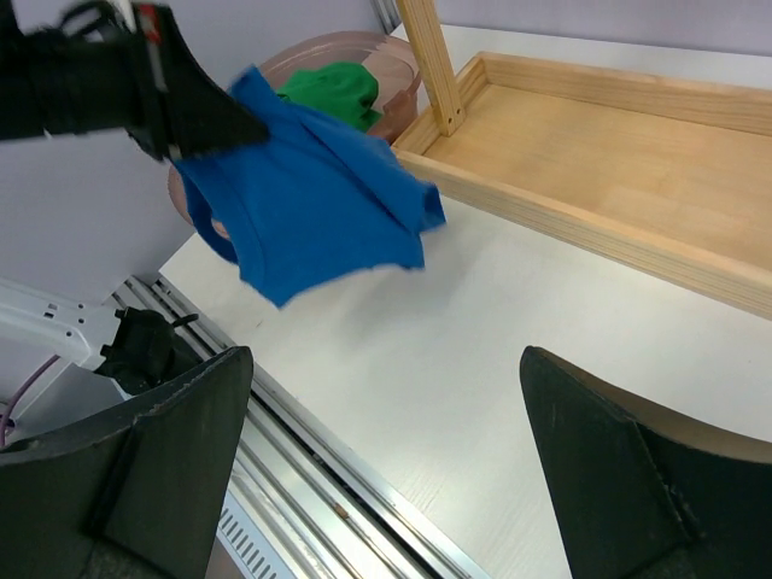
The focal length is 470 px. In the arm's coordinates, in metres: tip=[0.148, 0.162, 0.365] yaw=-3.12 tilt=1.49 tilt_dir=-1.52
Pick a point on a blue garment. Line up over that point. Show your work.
Blue garment: pixel (317, 204)
Going straight down, the gripper lands at: (533, 527)
Error right in the picture ~ -0.109 m
Error up in the picture ~ 0.222 m
Picture right, in the arm's axes = (cos(yaw), sin(yaw)) = (cos(-3.12), sin(-3.12)) = (-1.000, -0.022)
Picture up, in the arm's axes = (-sin(yaw), cos(yaw)) = (0.022, -1.000)
Move = error right * picture right + error up * picture up = -0.109 * (-1.000, -0.022) + 0.222 * (0.022, -1.000) = (0.114, -0.220) m
Target = tip + move = (0.148, 0.162) + (0.114, -0.220) = (0.262, -0.058) m
Length of the move = sqrt(0.114**2 + (-0.220)**2) = 0.248 m
Lined up before the move (within 0.02 m)? 0.248 >= 0.02, so no
